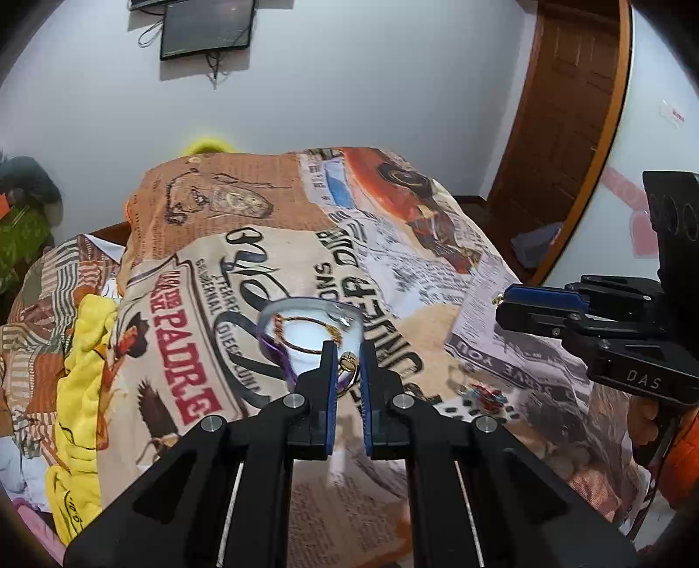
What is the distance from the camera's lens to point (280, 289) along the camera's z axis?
0.949 ft

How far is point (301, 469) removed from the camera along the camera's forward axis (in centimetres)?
15.7

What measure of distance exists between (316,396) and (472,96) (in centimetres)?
203.3

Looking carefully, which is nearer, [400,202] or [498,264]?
[498,264]

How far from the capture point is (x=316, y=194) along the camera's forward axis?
0.612m

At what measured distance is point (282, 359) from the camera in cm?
21.6

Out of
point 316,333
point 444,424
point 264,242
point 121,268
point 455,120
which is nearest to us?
point 444,424

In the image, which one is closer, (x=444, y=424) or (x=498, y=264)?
(x=444, y=424)

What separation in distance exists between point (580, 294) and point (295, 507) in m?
0.231

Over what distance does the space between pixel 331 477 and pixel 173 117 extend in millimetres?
1372

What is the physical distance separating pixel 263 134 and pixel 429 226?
1003 mm

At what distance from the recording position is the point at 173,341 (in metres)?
0.206

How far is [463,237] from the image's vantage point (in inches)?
22.24

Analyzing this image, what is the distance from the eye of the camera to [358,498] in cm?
13.9

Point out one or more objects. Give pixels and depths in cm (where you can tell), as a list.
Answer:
- clear purple-rimmed jewelry box [312,324]
- printed blanket [437,270]: 36.6 cm
- gold ring [347,364]
- wooden door [568,109]

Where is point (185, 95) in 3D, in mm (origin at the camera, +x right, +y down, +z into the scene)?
(-732, -827, 805)

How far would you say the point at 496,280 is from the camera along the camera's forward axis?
1.323 ft

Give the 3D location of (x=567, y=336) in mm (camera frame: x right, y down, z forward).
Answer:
(111, 28, 102)
